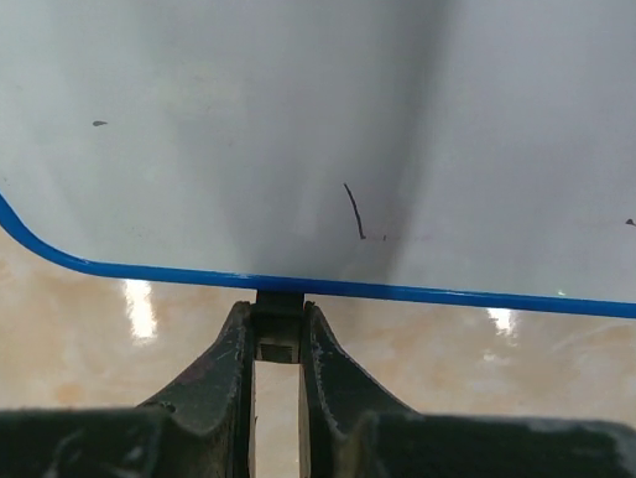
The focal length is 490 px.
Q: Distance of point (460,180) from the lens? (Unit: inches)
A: 4.2 in.
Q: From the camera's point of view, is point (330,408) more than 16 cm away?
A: No.
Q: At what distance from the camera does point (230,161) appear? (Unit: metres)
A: 0.103 m.
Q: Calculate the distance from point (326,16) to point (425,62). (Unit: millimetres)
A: 19 mm.
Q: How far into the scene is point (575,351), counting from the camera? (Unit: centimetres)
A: 16.0 cm.
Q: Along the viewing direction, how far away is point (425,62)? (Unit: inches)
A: 3.4 in.
